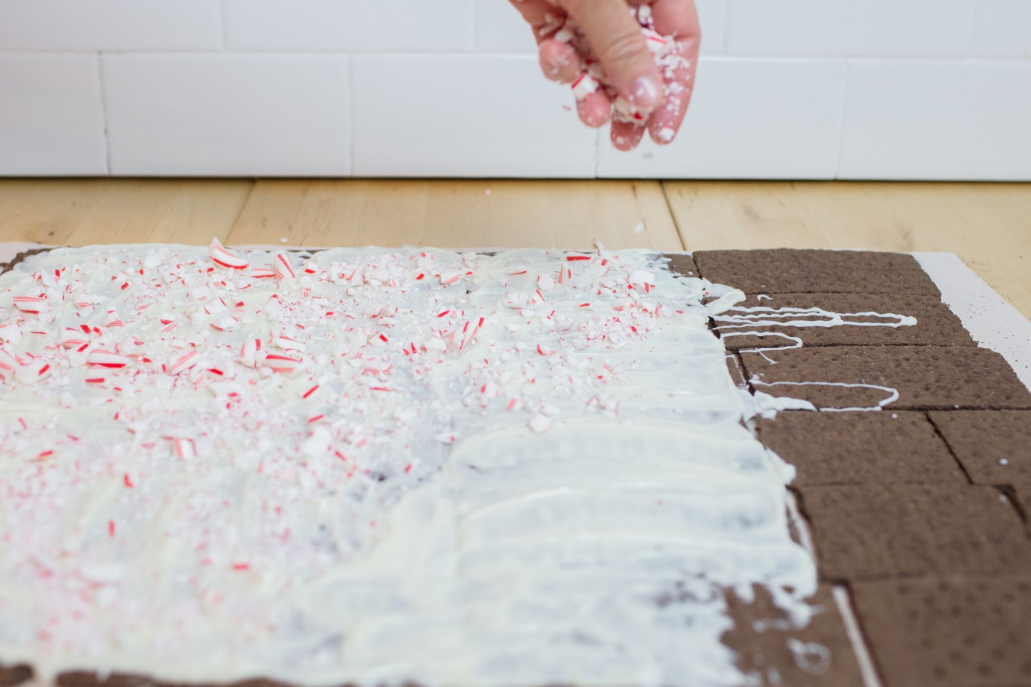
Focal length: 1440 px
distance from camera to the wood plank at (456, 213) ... 856 millimetres
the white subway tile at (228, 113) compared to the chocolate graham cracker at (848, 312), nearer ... the chocolate graham cracker
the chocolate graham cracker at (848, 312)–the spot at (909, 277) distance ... 57 millimetres
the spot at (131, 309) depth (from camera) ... 721 millimetres
